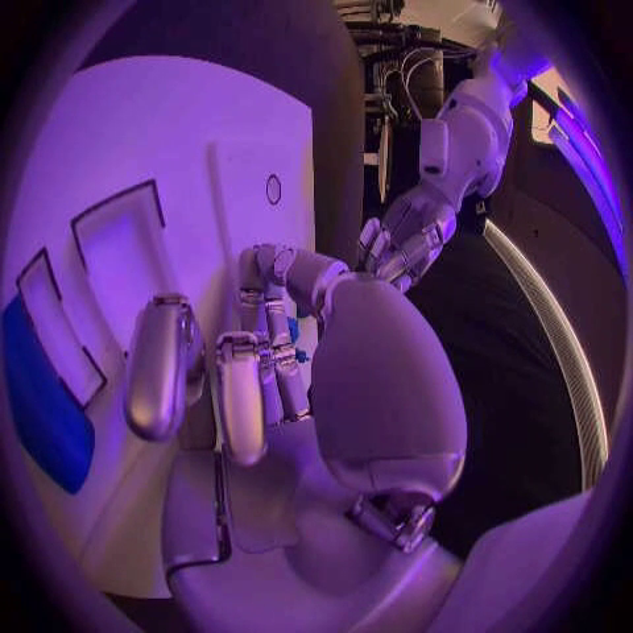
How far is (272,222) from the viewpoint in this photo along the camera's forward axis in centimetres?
15.3

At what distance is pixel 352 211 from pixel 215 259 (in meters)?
0.419

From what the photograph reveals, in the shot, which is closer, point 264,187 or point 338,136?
point 264,187

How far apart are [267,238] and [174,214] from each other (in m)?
0.084

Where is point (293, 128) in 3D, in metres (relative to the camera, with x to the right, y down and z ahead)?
(-0.020, -0.161, 0.149)

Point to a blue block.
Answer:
(48, 410)

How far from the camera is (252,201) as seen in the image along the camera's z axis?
124 millimetres

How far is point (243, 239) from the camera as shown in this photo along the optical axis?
12.5 cm

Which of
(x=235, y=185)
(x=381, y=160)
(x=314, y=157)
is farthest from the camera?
(x=381, y=160)

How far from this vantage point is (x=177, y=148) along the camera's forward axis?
6.4 centimetres

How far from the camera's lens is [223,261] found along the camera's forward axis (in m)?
0.118

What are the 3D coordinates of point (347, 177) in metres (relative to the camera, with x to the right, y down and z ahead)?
(0.080, -0.248, 0.346)

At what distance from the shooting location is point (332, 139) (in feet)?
0.801

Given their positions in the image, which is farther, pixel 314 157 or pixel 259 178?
pixel 314 157

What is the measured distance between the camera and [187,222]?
85mm

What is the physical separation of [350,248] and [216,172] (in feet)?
1.419

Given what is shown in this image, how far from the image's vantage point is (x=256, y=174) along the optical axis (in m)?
0.121

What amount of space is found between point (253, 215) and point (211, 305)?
2.57 inches
